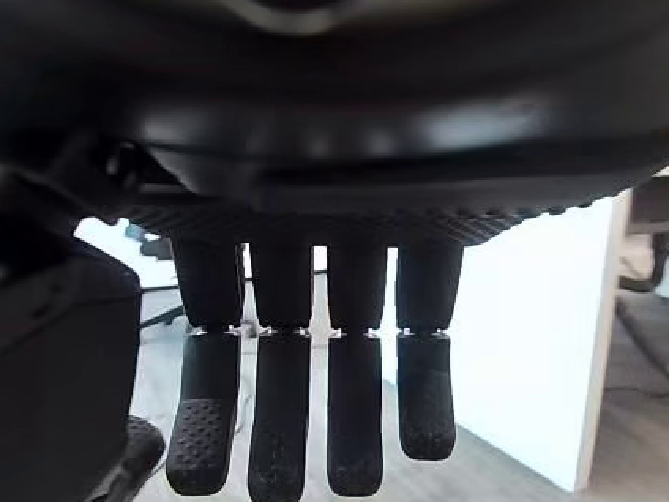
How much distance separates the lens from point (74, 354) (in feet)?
0.227

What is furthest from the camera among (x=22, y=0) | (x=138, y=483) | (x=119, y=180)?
(x=138, y=483)

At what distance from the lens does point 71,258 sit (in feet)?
0.210

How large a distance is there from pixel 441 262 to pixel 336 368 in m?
0.047

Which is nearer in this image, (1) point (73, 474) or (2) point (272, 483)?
(1) point (73, 474)

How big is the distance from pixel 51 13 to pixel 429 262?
3.79 inches

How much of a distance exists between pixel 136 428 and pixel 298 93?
0.077 metres

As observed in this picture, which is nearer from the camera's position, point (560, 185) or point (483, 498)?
point (560, 185)

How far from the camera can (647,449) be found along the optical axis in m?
1.084

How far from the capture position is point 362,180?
0.063 m

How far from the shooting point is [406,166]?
0.202ft

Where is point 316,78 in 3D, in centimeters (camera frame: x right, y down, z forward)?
(-0.2, -1.8, 5.1)

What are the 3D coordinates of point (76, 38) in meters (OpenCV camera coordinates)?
(-0.023, -0.019, 0.046)

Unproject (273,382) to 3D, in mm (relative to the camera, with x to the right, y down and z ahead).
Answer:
(-17, 37, 129)

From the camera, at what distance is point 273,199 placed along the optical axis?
6.4 centimetres

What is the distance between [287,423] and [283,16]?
0.103 metres

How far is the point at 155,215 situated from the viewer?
3.07 inches

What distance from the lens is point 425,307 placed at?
12.9cm

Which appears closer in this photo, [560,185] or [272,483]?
[560,185]

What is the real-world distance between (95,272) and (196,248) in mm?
44

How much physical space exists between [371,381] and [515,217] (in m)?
0.073

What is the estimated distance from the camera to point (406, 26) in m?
0.047

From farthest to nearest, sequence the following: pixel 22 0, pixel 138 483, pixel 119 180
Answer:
pixel 138 483, pixel 119 180, pixel 22 0
